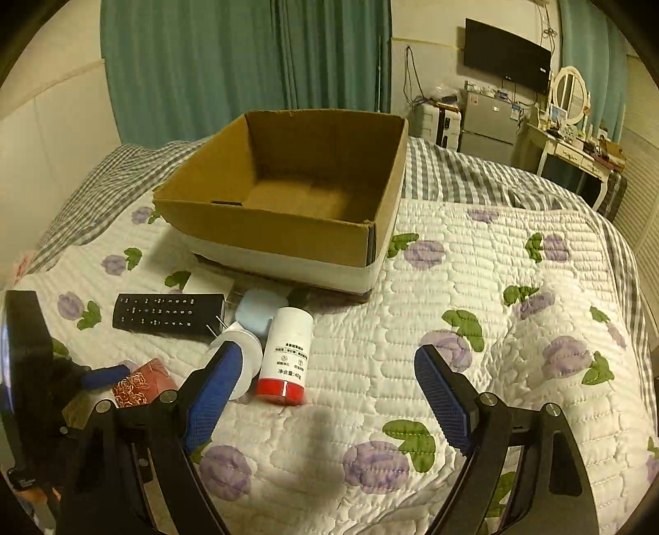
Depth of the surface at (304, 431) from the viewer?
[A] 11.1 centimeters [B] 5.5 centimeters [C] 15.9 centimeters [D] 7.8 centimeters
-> C
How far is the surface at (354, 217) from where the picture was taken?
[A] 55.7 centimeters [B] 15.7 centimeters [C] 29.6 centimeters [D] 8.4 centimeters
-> C
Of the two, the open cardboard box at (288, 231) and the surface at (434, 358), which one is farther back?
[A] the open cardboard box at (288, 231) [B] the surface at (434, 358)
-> A
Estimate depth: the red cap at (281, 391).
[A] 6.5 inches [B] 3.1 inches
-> A
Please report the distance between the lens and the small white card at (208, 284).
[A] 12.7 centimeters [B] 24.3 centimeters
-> B
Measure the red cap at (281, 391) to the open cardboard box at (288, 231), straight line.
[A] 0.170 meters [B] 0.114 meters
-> B
